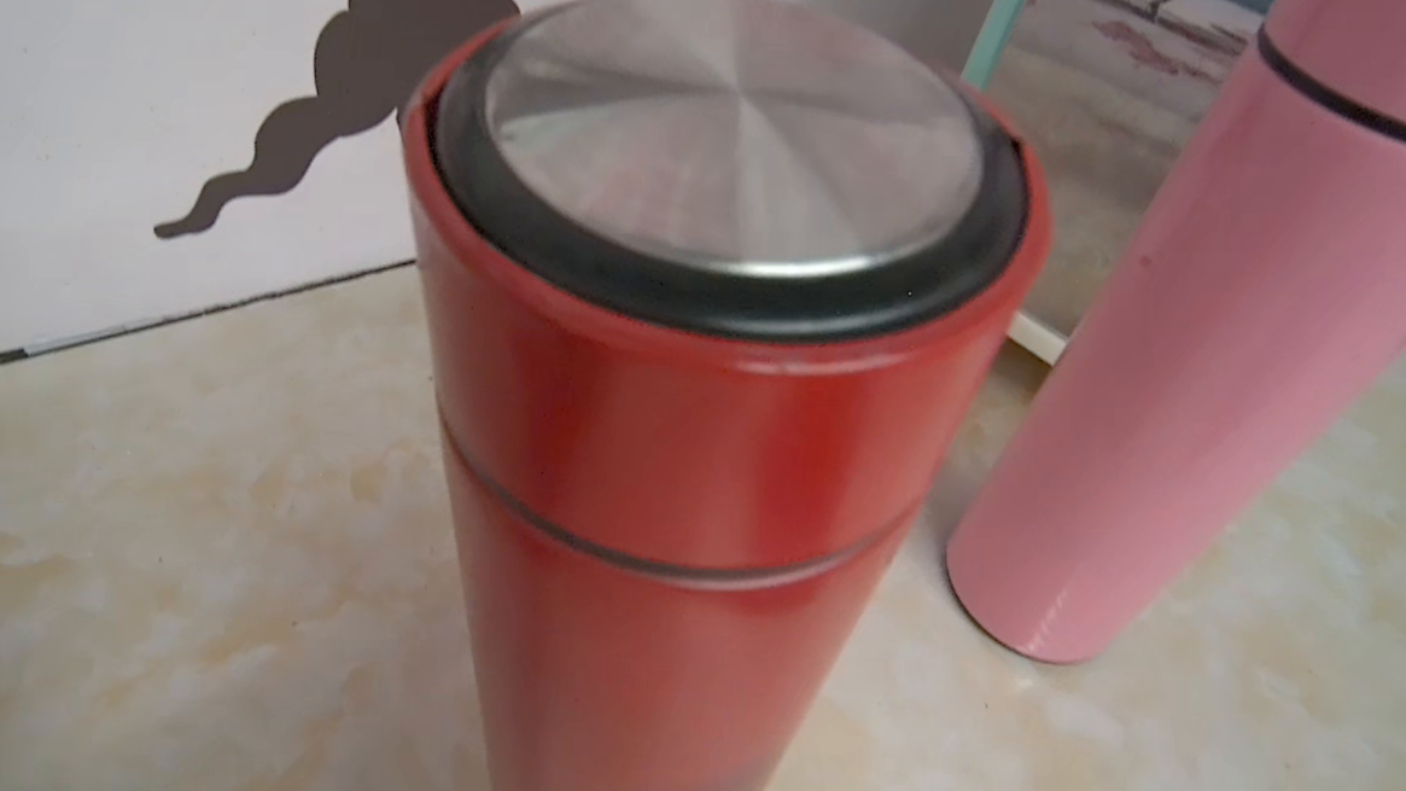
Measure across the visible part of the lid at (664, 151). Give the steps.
Actual span ≈ 5.6 cm
Endpoints: (439, 106), (1022, 223)
Span in pixels = √((1022 - 439)² + (223 - 106)²) = 595 px
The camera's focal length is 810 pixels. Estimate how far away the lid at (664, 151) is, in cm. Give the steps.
Depth = focal length · actual span / span in pixels = 810 · 5.6 / 595 = 7.6 cm
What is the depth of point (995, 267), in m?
0.072
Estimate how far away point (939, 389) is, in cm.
7.2
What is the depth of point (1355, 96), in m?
0.158
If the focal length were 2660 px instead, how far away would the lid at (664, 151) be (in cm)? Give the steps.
Depth = focal length · actual span / span in pixels = 2660 · 5.6 / 595 = 25.0 cm
